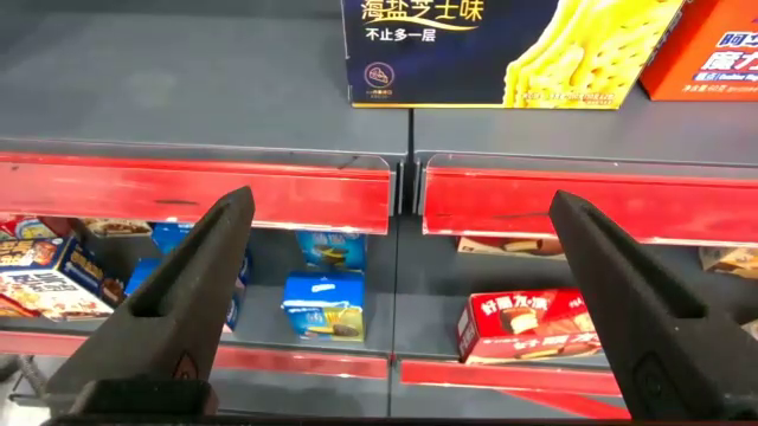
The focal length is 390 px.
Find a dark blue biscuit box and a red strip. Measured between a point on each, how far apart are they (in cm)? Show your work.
Dark blue biscuit box: pixel (322, 303), depth ~ 46.9 cm
Red strip: pixel (559, 380), depth ~ 53.5 cm
Gap in the image plane ~ 34.3 cm
Depth gap = 53.5 - 46.9 = 6.6 cm
Straight-line distance = sqrt(gap in the image plane**2 + depth gap**2) = sqrt(34.3**2 + 6.6**2) = 34.9 cm
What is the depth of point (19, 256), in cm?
47.6
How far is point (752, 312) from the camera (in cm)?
56.0
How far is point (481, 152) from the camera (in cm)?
21.7
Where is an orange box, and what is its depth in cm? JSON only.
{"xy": [701, 69], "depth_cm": 21.7}
